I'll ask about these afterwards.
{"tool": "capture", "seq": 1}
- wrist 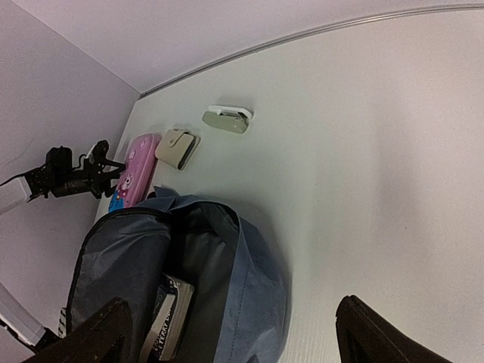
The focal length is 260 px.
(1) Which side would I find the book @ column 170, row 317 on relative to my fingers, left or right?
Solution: left
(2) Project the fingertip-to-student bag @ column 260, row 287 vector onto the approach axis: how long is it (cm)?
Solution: 12.1
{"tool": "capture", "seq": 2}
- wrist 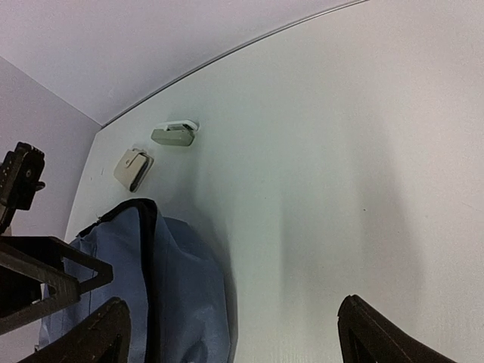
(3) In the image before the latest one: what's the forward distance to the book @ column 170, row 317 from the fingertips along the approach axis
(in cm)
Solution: 14.9
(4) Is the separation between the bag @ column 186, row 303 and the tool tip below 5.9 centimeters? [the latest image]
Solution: no
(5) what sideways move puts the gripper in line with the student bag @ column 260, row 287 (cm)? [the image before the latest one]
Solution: right 2.4
